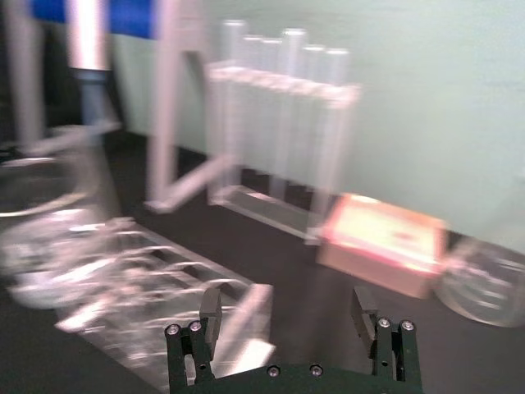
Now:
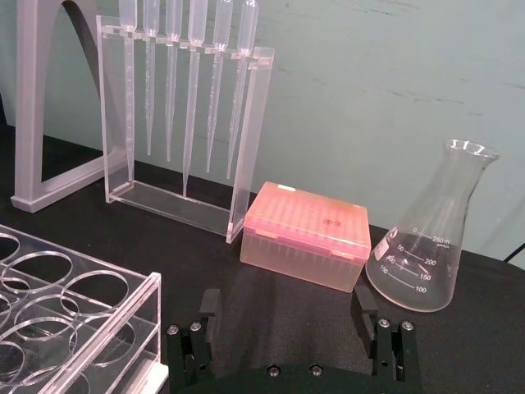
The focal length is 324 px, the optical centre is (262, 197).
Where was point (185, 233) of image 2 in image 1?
[276, 235]
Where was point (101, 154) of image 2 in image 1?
[206, 159]
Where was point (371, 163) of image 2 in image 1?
[461, 158]
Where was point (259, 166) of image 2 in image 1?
[343, 158]
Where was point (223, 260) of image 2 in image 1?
[304, 261]
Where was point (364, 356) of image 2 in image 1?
[426, 358]
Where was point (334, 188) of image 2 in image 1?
[419, 181]
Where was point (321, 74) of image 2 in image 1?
[410, 68]
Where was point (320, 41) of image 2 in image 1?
[409, 35]
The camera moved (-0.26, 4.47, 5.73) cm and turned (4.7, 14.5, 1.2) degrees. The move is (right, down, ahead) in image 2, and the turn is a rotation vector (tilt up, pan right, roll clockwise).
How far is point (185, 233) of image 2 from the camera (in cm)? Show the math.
In image 1: (276, 235)
Lens distortion: small
Corrected for the turn = (276, 235) rotated by (-4.7, -14.5, -1.2) degrees = (194, 264)
Shift in y = 264 − 233 = 31 px
Pixels from centre = 264 − 197 = 67 px
Depth = (focal length × move down − pixels from centre × move ahead) ÷ shift = (324 × 4.47 − 67 × 5.73) ÷ 31 = (1448.28 − 383.91) ÷ 31 = 1064.37 ÷ 31 = 34.3 cm
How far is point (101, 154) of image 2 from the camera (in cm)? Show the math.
In image 1: (206, 159)
Lens distortion: small
Corrected for the turn = (206, 159) rotated by (-4.7, -14.5, -1.2) degrees = (116, 186)
Shift in y = 186 − 154 = 32 px
Pixels from centre = 186 − 197 = -11 px
Depth = (focal length × move down − pixels from centre × move ahead) ÷ shift = (324 × 4.47 − (-11) × 5.73) ÷ 32 = (1448.28 − (-63.03)) ÷ 32 = 1511.31 ÷ 32 = 47.2 cm
